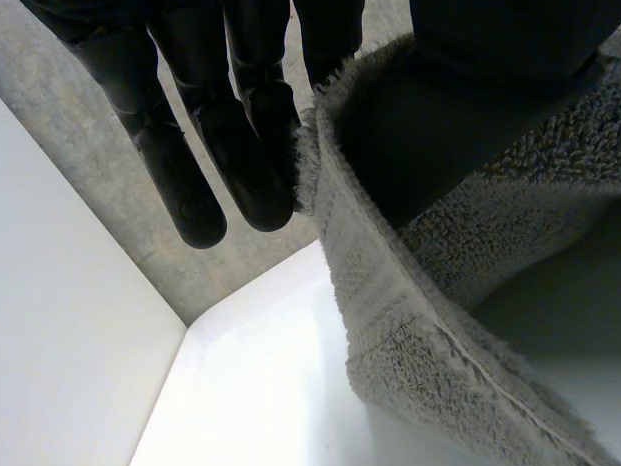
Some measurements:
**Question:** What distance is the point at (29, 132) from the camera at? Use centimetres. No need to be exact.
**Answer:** 60

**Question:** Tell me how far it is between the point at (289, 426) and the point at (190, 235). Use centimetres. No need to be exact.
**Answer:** 22

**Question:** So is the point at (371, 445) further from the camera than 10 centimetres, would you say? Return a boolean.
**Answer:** True

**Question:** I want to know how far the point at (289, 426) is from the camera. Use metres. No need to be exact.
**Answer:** 0.29

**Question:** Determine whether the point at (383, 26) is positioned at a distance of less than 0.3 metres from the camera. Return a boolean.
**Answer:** False

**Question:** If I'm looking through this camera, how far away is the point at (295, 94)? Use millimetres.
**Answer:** 626

